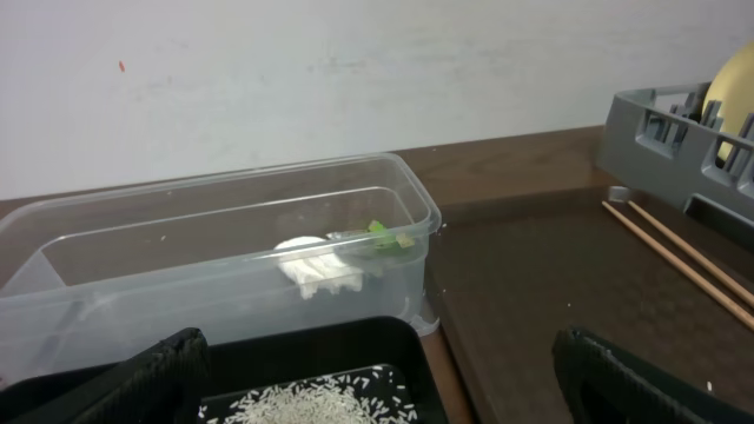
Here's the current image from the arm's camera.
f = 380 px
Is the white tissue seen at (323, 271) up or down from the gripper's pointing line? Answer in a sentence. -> The gripper should go down.
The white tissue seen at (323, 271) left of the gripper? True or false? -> true
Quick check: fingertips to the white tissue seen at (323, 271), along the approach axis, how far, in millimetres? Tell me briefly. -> 145mm ahead.
